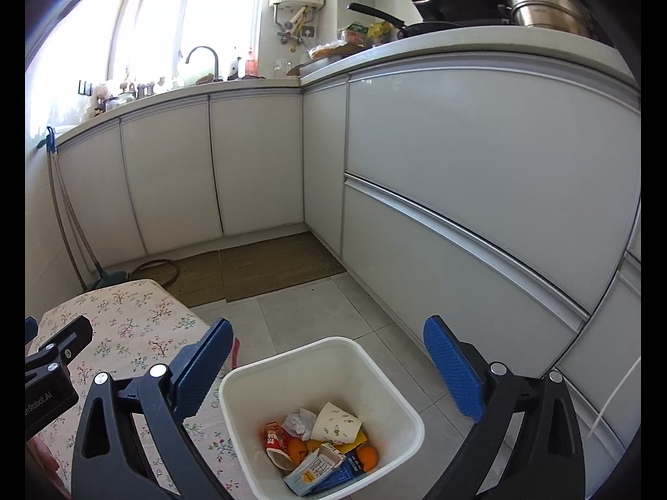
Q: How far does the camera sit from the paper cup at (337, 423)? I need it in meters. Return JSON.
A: {"estimate_m": 0.354}
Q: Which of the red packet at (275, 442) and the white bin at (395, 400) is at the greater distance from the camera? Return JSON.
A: {"estimate": "red packet"}
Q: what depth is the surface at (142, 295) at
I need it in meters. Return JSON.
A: {"estimate_m": 0.411}
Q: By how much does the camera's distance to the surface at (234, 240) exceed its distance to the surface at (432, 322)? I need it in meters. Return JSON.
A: {"estimate_m": 0.981}
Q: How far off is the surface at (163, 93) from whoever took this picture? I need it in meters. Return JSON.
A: {"estimate_m": 0.587}
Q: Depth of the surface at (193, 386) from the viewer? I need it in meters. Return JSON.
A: {"estimate_m": 0.065}
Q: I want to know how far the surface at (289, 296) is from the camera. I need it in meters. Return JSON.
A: {"estimate_m": 0.832}
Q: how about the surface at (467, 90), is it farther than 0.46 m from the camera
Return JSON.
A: {"estimate": false}
